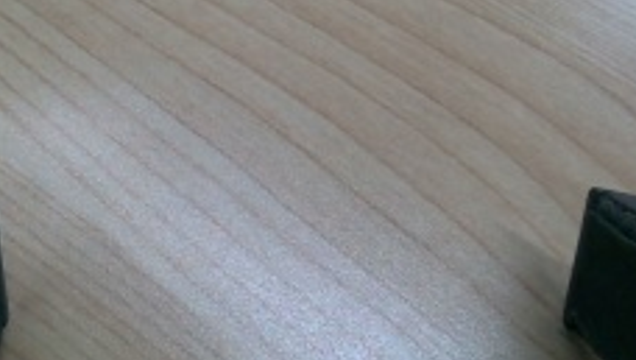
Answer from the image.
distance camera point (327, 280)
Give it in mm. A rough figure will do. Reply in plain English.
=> Point (327, 280) appears at a camera distance of 103 millimetres.
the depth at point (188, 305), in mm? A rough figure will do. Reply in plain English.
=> From the viewpoint of this photo, point (188, 305) is 98 millimetres away.
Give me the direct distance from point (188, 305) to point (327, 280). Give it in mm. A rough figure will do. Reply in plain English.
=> The real-world distance between point (188, 305) and point (327, 280) is approximately 24 millimetres.
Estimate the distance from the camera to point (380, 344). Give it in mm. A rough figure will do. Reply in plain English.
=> Point (380, 344) appears at a camera distance of 99 millimetres.
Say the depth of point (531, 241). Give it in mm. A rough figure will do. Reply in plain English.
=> The z-distance from the camera to point (531, 241) is 111 millimetres.
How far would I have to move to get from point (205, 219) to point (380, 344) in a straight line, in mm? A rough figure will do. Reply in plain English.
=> A straight line from point (205, 219) to point (380, 344) would be 36 millimetres long.
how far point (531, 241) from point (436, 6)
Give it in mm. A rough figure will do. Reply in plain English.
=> The 3D distance between point (531, 241) and point (436, 6) comes to 53 millimetres.
